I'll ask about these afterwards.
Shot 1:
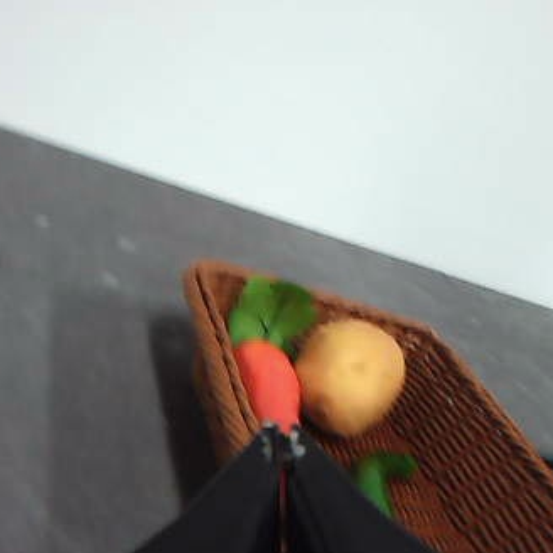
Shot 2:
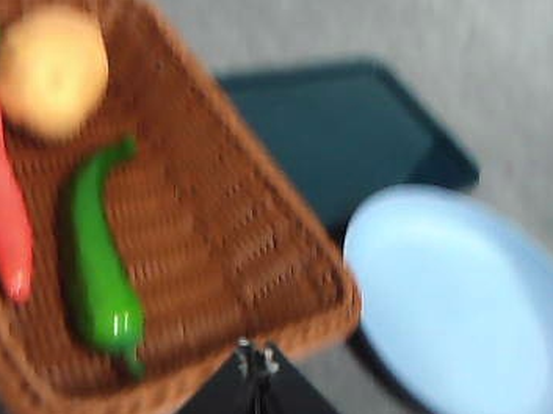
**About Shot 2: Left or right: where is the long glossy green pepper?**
left

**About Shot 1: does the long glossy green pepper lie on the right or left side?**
right

